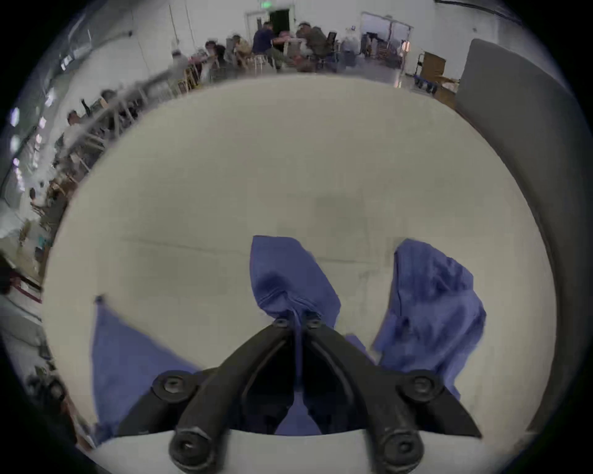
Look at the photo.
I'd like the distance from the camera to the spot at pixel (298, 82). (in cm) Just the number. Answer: 47
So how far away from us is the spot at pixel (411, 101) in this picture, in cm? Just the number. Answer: 42
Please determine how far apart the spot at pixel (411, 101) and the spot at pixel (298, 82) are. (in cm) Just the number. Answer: 42
